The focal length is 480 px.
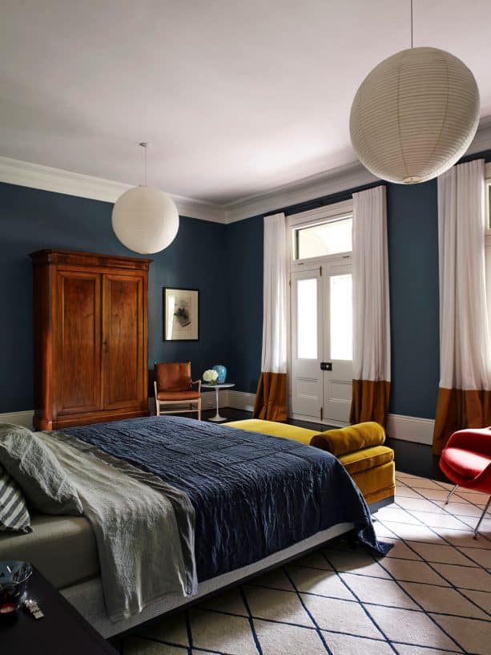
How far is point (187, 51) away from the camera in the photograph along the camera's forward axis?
3.34 m

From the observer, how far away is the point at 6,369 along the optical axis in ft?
17.7

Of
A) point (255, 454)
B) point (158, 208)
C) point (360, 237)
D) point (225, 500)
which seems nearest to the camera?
point (225, 500)

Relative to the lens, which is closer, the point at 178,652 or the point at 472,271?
the point at 178,652

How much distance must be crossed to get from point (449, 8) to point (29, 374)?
5239 millimetres

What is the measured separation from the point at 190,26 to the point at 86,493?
113 inches

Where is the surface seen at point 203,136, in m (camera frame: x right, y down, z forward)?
(-0.43, -1.91, 4.77)

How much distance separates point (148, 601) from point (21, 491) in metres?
0.64

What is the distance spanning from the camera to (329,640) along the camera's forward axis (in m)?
1.91

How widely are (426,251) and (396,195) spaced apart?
0.75m

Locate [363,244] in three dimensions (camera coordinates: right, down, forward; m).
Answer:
(1.36, -0.96, 5.50)

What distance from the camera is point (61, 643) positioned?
1.12m

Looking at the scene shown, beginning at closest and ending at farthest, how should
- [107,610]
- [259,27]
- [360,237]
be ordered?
[107,610]
[259,27]
[360,237]

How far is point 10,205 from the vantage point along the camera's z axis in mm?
5477

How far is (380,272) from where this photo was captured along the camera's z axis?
5.32m

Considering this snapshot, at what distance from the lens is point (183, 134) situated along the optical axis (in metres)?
4.70

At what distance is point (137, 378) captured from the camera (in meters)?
5.77

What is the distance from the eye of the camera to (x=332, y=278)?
19.7 feet

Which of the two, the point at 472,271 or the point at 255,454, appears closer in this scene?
the point at 255,454

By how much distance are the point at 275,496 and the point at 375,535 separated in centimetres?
76

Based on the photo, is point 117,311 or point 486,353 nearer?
point 486,353

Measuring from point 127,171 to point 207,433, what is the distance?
3848 mm

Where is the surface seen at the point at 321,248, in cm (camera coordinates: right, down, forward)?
(99, -102, 621)
